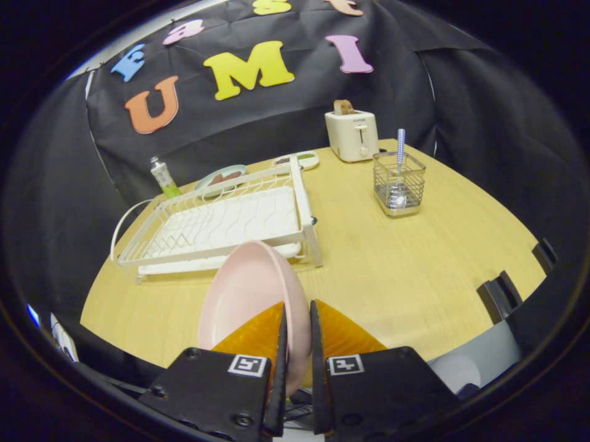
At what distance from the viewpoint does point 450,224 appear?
0.277 m

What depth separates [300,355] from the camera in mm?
85

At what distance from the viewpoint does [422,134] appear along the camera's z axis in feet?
2.551

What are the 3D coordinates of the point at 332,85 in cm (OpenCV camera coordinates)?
(15.6, -67.8, 64.7)

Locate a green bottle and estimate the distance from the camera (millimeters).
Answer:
[163, 178], 586 millimeters

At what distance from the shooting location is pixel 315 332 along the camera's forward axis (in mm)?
93

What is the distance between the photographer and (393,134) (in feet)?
2.603

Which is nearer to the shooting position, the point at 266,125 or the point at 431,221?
the point at 431,221

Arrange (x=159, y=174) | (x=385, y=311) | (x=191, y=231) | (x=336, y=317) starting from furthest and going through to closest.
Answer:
(x=159, y=174) → (x=191, y=231) → (x=385, y=311) → (x=336, y=317)

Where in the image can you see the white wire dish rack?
(222,224)

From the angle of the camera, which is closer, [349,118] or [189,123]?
[349,118]

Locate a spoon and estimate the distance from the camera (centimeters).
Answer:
[400,150], 29.8 centimeters

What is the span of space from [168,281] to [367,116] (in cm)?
66.9

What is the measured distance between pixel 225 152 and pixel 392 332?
924 millimetres

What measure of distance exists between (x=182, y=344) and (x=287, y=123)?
2.959 feet

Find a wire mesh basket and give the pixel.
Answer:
(399, 184)

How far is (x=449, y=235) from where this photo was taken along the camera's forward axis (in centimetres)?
25.9

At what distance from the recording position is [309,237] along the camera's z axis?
243 millimetres

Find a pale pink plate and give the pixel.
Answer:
[246, 294]

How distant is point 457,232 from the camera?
0.258 m

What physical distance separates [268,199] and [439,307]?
418 millimetres

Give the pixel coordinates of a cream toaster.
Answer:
(353, 135)

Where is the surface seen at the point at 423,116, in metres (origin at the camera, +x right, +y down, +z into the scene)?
(0.654, -0.631, 0.708)
